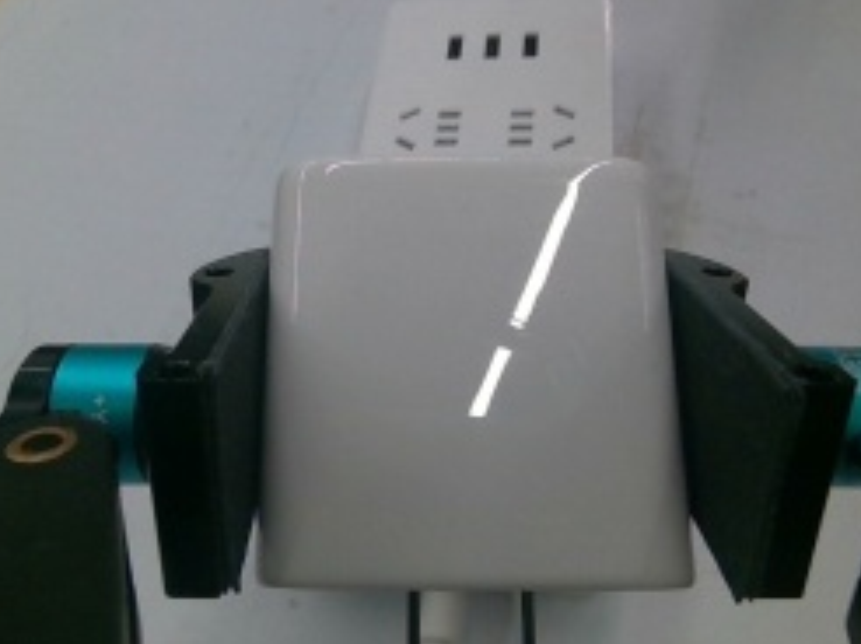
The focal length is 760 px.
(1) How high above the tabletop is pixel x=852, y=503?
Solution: approx. 0.0 cm
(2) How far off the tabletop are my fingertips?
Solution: approx. 12.5 cm
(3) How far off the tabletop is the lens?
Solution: approx. 22.6 cm
